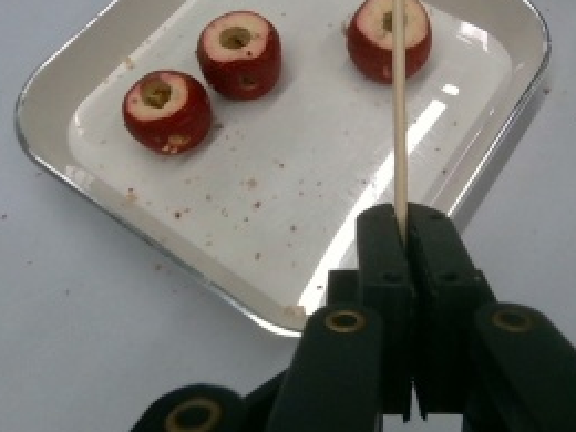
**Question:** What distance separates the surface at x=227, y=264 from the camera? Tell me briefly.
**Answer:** 16.0 centimeters, roughly.

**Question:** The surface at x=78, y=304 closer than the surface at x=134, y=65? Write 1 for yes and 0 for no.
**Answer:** 1

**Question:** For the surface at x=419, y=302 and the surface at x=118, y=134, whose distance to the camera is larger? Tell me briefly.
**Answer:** That would be the surface at x=118, y=134.

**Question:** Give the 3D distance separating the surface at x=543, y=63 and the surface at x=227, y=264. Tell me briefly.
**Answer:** That's roughly 12.8 centimeters.

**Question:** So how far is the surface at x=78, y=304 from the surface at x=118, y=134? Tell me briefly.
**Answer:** Best guess: 6.3 centimeters.

